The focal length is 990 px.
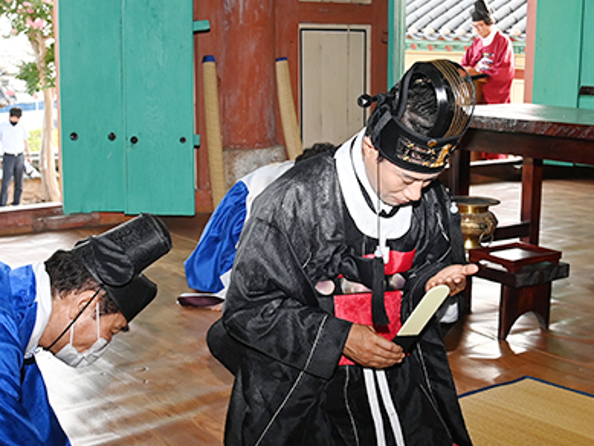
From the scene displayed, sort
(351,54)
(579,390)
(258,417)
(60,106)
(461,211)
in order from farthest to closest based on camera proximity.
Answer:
(351,54) → (60,106) → (461,211) → (579,390) → (258,417)

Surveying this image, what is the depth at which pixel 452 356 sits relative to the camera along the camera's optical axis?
434 cm

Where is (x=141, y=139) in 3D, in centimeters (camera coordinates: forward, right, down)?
(717, -112, -60)

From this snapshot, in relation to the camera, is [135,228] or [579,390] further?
[579,390]

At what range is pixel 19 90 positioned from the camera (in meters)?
14.6

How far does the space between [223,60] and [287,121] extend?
68cm

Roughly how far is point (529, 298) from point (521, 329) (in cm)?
20

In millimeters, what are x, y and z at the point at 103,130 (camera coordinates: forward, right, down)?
(7073, -1369, -653)

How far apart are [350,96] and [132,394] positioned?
190 inches

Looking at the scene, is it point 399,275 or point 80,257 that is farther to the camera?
point 399,275

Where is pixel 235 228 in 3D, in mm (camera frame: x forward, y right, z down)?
(4765, -291, 26)

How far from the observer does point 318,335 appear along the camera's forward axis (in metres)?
2.60

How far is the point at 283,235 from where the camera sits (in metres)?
2.72

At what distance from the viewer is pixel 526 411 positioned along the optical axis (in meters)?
3.65

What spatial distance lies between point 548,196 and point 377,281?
21.1 feet

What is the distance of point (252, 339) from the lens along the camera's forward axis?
2669mm

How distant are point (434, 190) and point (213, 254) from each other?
2.14 meters

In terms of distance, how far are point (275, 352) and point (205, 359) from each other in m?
1.72

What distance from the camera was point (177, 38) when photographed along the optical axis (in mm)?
7081

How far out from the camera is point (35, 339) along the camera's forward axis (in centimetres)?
231

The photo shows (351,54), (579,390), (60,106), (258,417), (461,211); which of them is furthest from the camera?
(351,54)

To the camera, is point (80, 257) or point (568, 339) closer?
point (80, 257)

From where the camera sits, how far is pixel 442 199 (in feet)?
9.67
